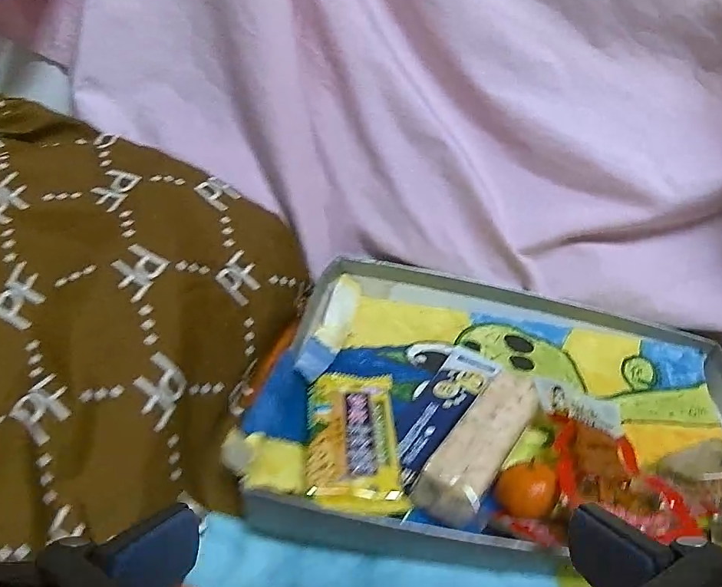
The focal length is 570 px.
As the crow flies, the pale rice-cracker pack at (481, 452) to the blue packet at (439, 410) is 2.1 inches.
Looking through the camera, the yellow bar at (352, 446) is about 12.4 inches away.
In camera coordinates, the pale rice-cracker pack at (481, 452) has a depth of 12.0 inches.
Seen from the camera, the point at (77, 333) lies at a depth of 10.9 inches.
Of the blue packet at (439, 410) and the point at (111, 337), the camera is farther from the blue packet at (439, 410).
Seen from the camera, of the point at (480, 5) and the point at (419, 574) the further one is the point at (480, 5).
